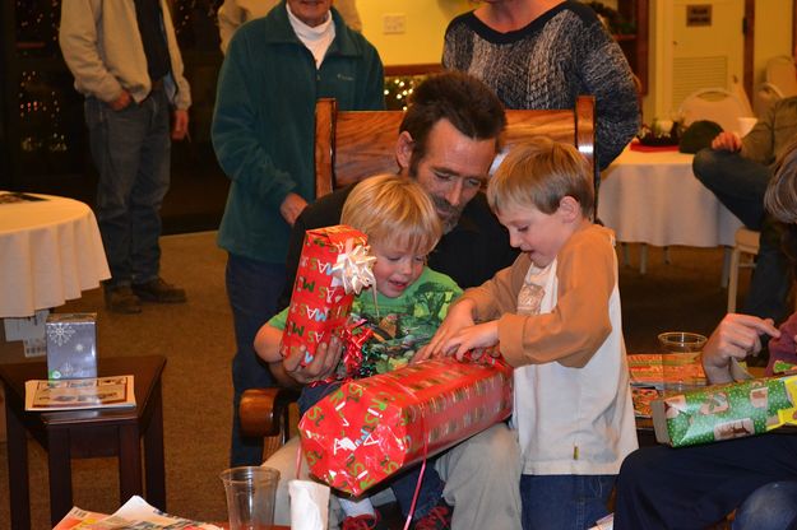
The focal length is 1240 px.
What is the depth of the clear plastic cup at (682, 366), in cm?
266.4
